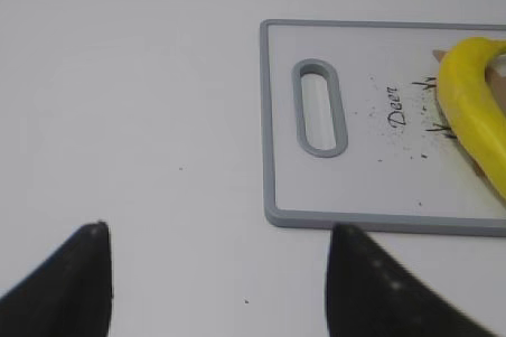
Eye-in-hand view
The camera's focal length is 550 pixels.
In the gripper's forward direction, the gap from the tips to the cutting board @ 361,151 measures 29.7 centimeters.
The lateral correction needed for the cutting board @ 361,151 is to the right.
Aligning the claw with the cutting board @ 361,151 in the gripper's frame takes 11.6 centimeters to the right and 10.3 centimeters down.
